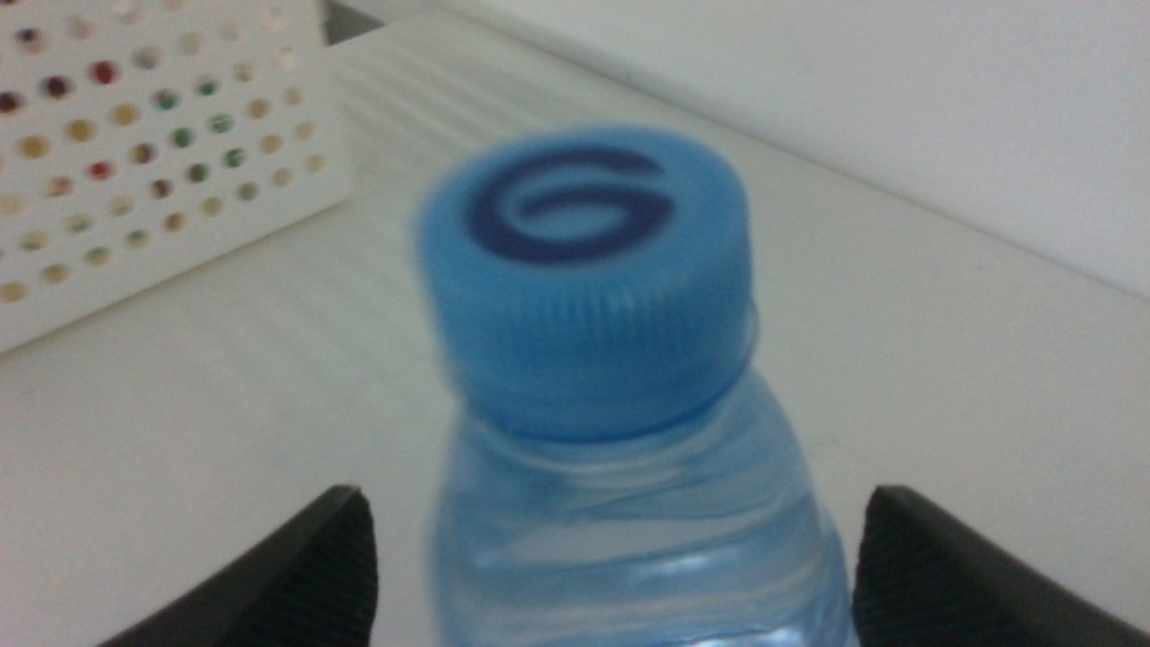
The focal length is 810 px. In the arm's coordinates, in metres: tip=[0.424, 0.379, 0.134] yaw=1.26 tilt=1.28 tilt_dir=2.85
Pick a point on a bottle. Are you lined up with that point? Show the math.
Bottle: at (619, 414)
Going straight down, the gripper lands: below the picture
Offset right in the picture ~ 0.003 m
Offset up in the picture ~ 0.134 m
Picture right, in the arm's axes = (cos(yaw), sin(yaw)) = (cos(1.26), sin(1.26)) = (0.306, 0.952)
Picture up, in the arm's axes = (-sin(yaw), cos(yaw)) = (-0.952, 0.306)
Move = offset right * picture right + offset up * picture up = 0.003 * (0.306, 0.952) + 0.134 * (-0.952, 0.306) = (-0.127, 0.044) m
Goal = tip + move = (0.424, 0.379) + (-0.127, 0.044) = (0.297, 0.423) m
Distance to move = sqrt((-0.127)**2 + 0.044**2) = 0.134 m
Lined up (within 0.02 m)? 0.134 >= 0.02, so no
